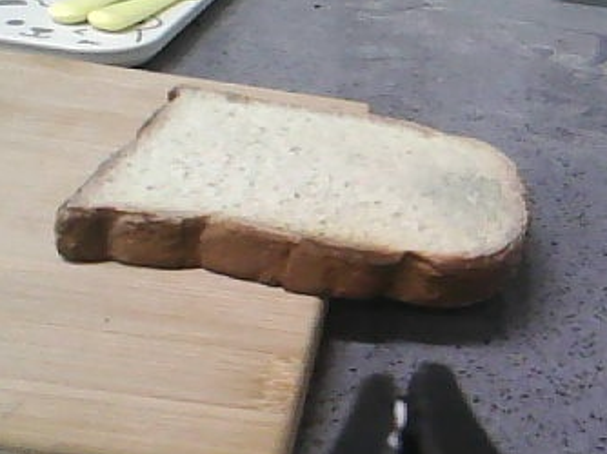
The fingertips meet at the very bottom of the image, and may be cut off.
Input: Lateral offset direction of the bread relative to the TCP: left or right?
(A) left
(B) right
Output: (A) left
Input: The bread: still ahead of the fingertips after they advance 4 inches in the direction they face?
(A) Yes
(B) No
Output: (A) Yes
